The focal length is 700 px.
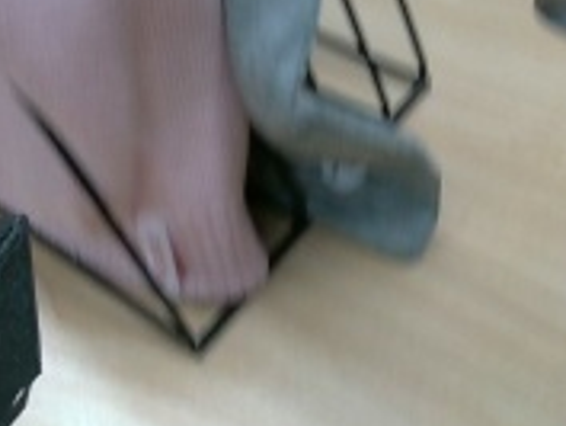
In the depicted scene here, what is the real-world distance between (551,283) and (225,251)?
11.5cm

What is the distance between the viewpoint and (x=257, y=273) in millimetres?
245

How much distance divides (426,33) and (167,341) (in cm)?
19.1

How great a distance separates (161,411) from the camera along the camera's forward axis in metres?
0.22

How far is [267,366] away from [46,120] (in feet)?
0.35

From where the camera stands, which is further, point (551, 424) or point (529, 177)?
point (529, 177)

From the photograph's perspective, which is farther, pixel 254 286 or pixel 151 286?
pixel 254 286

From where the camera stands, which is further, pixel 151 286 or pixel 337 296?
pixel 337 296

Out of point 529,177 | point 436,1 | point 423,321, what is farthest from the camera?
point 436,1

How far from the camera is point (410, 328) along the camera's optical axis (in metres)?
0.24

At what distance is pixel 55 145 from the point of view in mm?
205

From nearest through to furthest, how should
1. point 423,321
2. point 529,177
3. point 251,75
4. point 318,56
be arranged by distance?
point 251,75, point 423,321, point 529,177, point 318,56

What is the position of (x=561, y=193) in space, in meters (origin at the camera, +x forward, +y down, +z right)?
(0.271, -0.007, 0.107)

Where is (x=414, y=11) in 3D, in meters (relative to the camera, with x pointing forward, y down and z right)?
(0.340, -0.098, 0.063)

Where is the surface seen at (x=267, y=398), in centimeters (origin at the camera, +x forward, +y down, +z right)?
(22.4, 6.0, -0.5)

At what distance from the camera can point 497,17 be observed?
1.099 ft

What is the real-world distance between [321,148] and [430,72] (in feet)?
0.40

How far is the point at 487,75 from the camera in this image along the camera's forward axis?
311 millimetres

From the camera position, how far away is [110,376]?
0.752 feet

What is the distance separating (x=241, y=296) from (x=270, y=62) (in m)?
0.09

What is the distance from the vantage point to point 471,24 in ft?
1.09

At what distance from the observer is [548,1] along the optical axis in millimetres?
349
